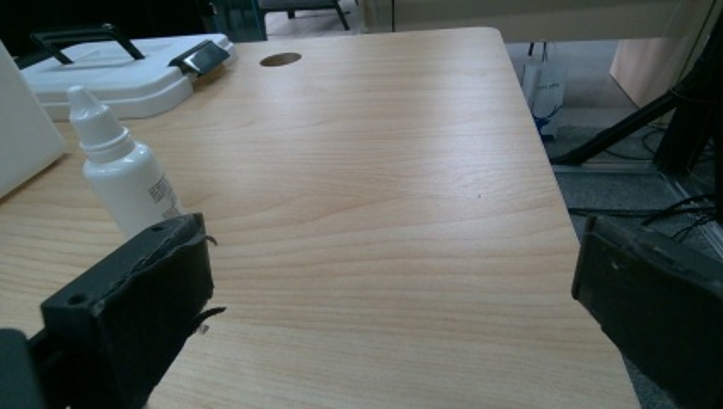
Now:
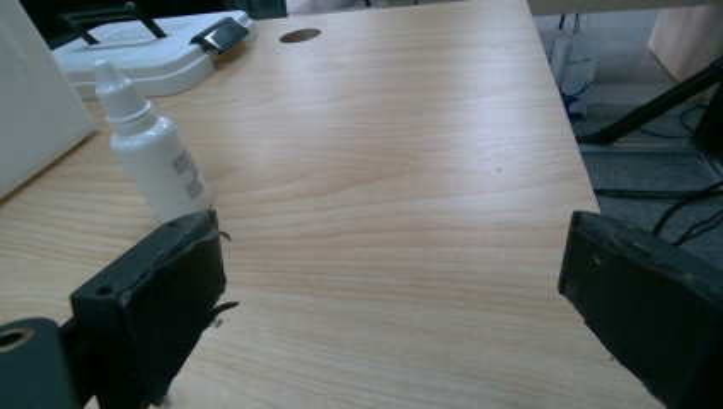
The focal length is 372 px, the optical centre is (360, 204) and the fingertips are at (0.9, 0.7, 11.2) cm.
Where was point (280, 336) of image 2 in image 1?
[261, 372]
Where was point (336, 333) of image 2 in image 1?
[320, 367]
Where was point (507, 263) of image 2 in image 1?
[490, 291]
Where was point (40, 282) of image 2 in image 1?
[0, 317]
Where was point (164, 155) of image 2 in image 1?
[141, 183]
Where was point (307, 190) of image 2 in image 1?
[289, 216]
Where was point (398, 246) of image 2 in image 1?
[381, 274]
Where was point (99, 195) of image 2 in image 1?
[69, 221]
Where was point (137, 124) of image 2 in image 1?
[113, 151]
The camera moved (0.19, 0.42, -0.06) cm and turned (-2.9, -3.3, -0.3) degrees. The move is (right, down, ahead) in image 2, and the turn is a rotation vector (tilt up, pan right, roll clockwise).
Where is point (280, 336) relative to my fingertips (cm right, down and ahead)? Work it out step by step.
In image 1: (261, 372)
Lens distortion: small, but the point shifts too little to triangulate reliably
Estimated depth ≈ 13.8 cm
Right of the camera = (x - centre x) * depth / focal length = (280 - 360) * 13.8 / 372 = -3.0 cm
Down from the camera = (y - centre y) * depth / focal length = (336 - 204) * 13.8 / 372 = 4.9 cm
From the fingertips = (right, down, depth) - fingertips = (-3.0, 4.9, 13.8) - (0.9, 0.7, 11.2) = (-3.9, 4.2, 2.6) cm
Between the fingers? no
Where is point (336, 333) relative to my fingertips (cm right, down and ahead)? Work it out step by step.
In image 1: (320, 367)
Lens distortion: small, but the point shifts too little to triangulate reliably
Estimated depth ≈ 13.6 cm
Right of the camera = (x - centre x) * depth / focal length = (336 - 360) * 13.6 / 372 = -0.9 cm
Down from the camera = (y - centre y) * depth / focal length = (333 - 204) * 13.6 / 372 = 4.7 cm
From the fingertips = (right, down, depth) - fingertips = (-0.9, 4.7, 13.6) - (0.9, 0.7, 11.2) = (-1.8, 4.0, 2.4) cm
Between the fingers? no
